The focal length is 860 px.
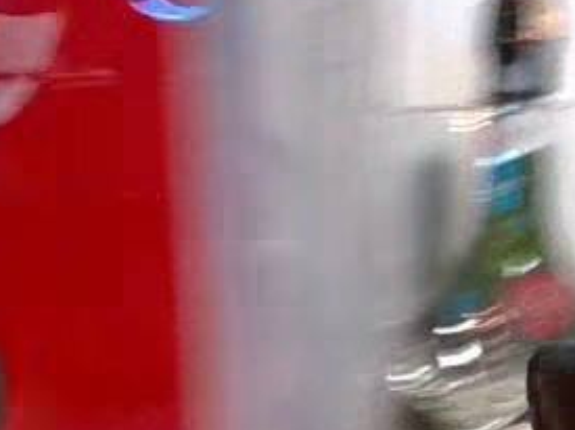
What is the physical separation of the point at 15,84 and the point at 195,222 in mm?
53

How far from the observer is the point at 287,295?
222 millimetres

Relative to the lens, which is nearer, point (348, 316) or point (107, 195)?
point (107, 195)

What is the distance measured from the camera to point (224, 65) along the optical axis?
204mm

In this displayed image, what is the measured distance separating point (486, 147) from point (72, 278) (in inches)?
9.50

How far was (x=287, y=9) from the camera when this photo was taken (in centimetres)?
21.2

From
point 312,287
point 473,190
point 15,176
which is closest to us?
point 15,176

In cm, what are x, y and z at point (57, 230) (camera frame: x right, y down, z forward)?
(-5.4, 0.4, 19.6)

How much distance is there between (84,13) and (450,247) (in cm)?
24.4

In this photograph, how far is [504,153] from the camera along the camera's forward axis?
0.390m

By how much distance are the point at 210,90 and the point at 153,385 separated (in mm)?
74

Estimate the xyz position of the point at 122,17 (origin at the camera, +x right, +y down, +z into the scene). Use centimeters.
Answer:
(-3.8, -4.4, 19.2)

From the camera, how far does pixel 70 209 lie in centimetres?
19.6

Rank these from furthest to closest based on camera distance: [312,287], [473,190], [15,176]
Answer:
1. [473,190]
2. [312,287]
3. [15,176]

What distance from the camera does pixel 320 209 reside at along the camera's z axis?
0.226 meters

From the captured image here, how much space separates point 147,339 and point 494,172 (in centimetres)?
22.8

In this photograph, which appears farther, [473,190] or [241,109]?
[473,190]

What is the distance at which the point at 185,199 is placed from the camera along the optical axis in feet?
0.672

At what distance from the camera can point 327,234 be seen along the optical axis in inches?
9.03

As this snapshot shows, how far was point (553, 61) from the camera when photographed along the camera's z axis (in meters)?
0.391

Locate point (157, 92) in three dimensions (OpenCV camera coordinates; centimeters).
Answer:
(-3.0, -2.8, 19.8)

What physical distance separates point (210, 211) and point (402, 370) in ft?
0.526
